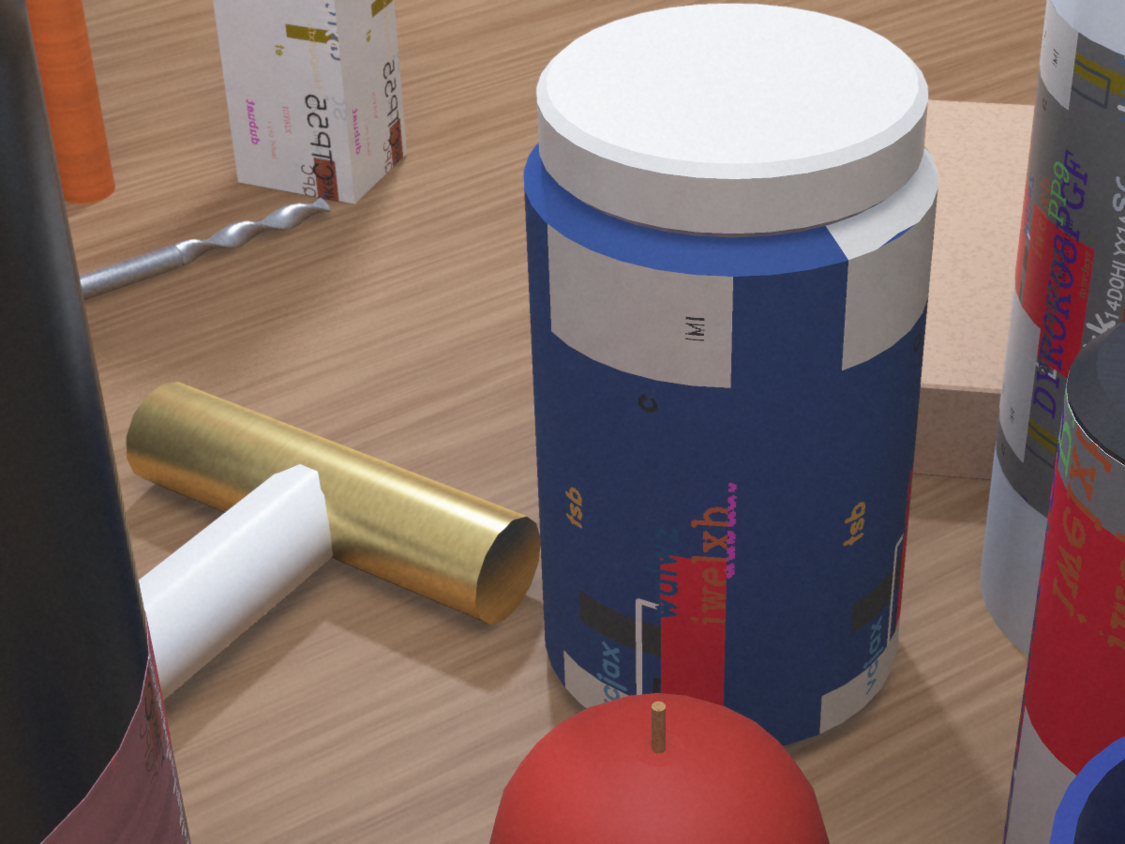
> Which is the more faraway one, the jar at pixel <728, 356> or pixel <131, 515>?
Pixel <131, 515>
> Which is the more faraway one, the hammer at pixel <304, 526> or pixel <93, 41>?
Pixel <93, 41>
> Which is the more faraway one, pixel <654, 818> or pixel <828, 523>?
Pixel <828, 523>
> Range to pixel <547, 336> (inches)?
Approximately 15.4 inches
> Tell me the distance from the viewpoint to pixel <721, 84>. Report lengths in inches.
Approximately 14.8 inches
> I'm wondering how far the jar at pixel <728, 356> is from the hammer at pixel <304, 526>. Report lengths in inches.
Approximately 5.6 inches
